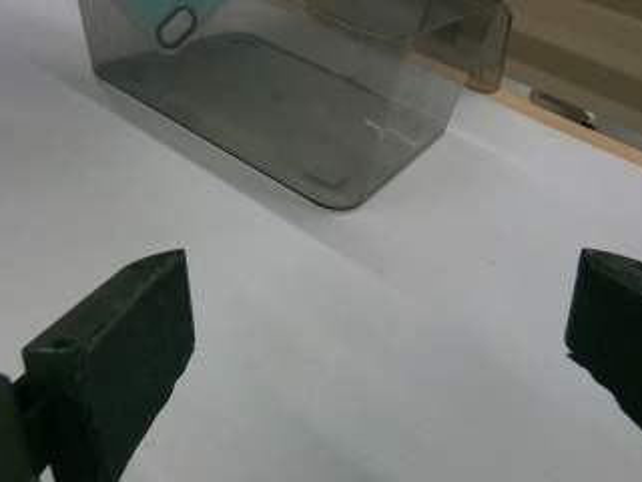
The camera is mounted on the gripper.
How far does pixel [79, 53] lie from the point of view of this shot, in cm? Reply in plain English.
Measured from the camera, pixel [79, 53] is 33 cm away.
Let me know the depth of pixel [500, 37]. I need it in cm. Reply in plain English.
Pixel [500, 37] has a depth from the camera of 33 cm.
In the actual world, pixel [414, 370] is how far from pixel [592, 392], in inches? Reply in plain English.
distance from pixel [414, 370] to pixel [592, 392] is roughly 3 in
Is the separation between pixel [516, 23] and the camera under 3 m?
yes
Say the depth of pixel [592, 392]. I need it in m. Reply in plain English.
The distance from the camera to pixel [592, 392] is 0.19 m.
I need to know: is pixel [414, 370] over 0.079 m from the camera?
yes
